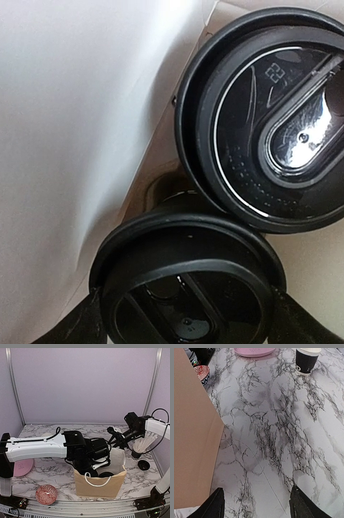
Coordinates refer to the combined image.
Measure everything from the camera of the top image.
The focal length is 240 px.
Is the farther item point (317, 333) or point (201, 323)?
point (201, 323)

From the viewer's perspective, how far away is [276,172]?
0.106 metres

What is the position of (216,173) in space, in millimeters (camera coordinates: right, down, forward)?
(20, 0, 105)

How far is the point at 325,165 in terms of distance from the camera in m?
0.103

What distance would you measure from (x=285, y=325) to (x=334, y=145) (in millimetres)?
85

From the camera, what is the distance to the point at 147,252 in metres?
0.094

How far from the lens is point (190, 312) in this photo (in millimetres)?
94

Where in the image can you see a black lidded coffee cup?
(187, 279)

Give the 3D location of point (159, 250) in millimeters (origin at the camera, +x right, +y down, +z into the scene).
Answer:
(-5, 31, 94)

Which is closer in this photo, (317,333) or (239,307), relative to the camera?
(317,333)

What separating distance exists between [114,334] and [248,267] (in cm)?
6.5

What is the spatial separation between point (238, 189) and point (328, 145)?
50 millimetres

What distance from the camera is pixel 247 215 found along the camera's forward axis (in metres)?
0.110

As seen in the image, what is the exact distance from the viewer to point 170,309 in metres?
0.095

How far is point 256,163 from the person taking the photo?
0.105 m

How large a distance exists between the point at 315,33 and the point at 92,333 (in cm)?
15.0

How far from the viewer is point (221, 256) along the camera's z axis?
0.087m
